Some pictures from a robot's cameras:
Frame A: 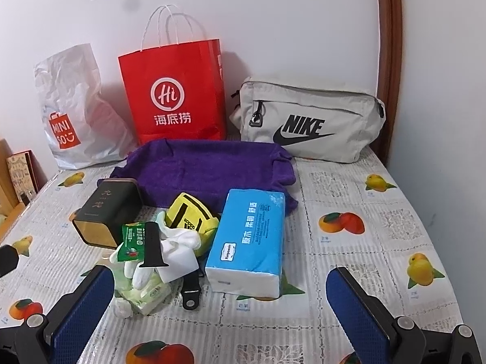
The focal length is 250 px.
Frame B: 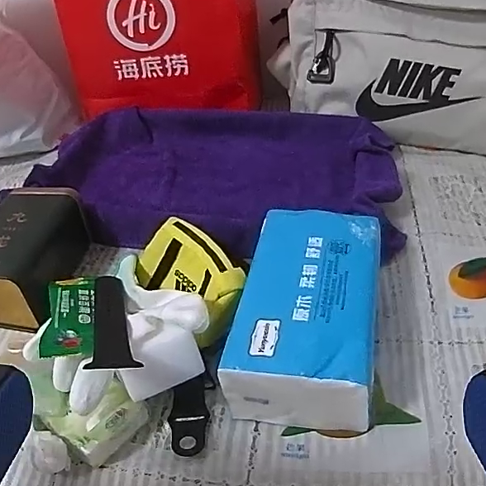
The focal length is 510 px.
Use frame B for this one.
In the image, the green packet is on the left.
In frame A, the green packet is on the left.
